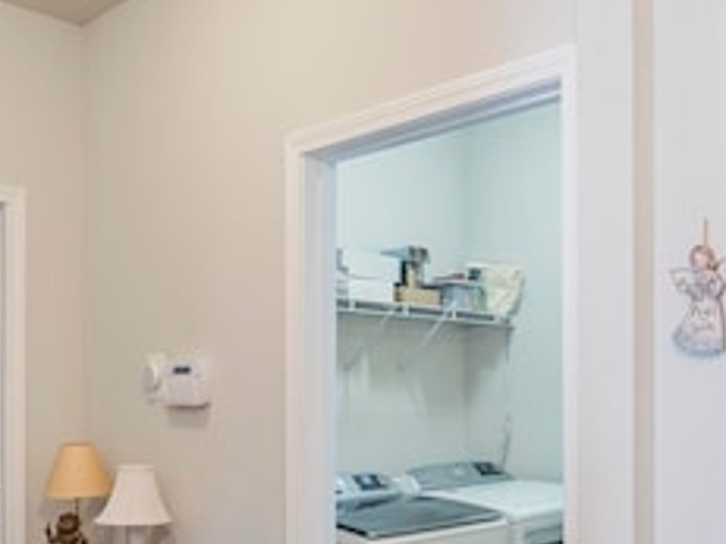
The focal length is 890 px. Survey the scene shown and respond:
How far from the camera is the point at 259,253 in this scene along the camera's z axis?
2619 mm

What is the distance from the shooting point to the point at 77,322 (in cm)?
334

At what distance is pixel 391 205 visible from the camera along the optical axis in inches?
156

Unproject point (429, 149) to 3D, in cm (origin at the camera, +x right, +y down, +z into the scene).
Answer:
(31, -54, 416)

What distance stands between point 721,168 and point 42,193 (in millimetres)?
2500

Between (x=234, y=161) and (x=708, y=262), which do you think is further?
(x=234, y=161)

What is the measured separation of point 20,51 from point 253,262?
4.55 ft

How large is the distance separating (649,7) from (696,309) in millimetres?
590

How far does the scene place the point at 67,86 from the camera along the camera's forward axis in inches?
137

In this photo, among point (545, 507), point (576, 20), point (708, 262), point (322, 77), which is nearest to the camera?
point (708, 262)

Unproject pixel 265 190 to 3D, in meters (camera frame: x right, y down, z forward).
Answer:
(-0.28, -0.22, 2.64)

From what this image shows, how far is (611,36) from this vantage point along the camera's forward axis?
1.74 metres

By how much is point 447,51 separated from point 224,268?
3.16 feet

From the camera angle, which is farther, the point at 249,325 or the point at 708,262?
the point at 249,325

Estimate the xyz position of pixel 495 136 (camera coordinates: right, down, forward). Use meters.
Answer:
(0.64, -0.62, 4.32)

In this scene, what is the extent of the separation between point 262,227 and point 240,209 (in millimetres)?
130

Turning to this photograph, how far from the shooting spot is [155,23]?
317cm

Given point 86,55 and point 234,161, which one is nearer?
point 234,161

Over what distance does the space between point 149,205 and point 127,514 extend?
1035 mm

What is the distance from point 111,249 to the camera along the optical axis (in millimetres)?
3235

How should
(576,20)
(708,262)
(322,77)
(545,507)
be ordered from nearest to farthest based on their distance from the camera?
(708,262) < (576,20) < (322,77) < (545,507)

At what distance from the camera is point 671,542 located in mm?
1591

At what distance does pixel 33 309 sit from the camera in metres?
3.23
